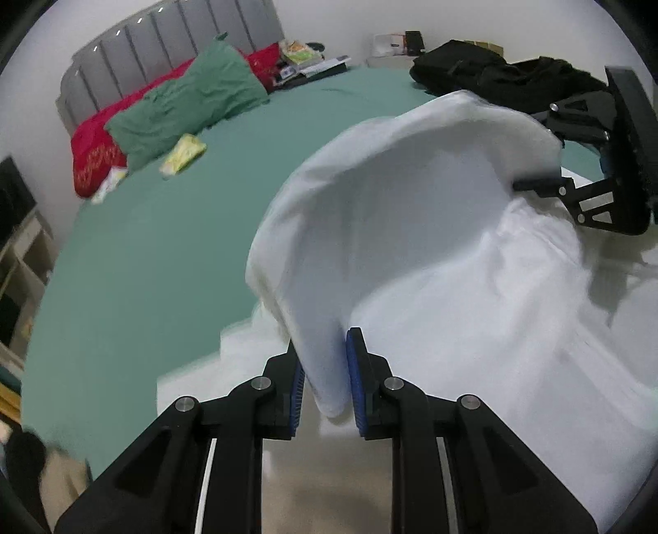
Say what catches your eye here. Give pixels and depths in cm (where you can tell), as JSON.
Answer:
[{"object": "grey padded headboard", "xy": [165, 37]}, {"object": "red pillow", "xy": [94, 152]}, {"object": "small yellow packet", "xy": [183, 153], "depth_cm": 46.9}, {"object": "green pillow", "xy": [189, 102], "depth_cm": 65.0}, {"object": "bed", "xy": [165, 254], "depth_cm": 25.7}, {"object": "white garment", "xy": [411, 230], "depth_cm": 14.3}]

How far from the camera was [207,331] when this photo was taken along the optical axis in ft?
0.569

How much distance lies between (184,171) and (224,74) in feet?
1.667

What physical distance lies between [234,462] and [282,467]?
86 millimetres

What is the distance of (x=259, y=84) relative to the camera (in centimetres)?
70.8

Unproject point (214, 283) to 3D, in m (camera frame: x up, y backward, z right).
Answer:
(-0.013, -0.204, -0.098)

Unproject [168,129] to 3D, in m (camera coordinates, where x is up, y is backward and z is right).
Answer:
(0.500, -0.673, -0.568)

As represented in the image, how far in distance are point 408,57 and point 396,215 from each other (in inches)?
78.99

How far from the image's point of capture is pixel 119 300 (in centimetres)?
22.8

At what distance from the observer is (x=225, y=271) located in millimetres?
211

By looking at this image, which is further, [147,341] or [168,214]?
[168,214]

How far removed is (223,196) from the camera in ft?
1.008

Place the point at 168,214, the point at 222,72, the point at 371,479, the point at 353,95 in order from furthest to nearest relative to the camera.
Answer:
the point at 222,72 > the point at 353,95 > the point at 168,214 > the point at 371,479

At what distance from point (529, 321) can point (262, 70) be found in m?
1.164

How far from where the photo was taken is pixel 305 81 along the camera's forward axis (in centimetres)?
83.6

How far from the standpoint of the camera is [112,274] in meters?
0.271

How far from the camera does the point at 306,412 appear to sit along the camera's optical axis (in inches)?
4.84

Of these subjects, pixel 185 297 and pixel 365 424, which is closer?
pixel 365 424
